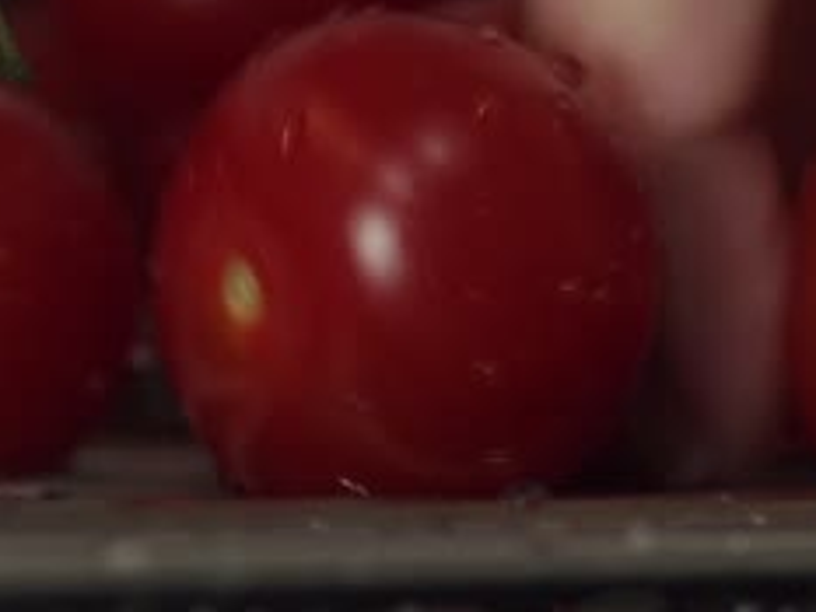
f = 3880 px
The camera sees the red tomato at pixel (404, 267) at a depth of 23.5cm.
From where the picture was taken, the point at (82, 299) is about 25.2cm away.
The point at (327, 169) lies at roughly 23.8cm from the camera.
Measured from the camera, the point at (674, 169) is 25.7cm away.
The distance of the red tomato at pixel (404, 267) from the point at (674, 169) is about 2.8cm.
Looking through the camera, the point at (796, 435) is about 26.8cm away.
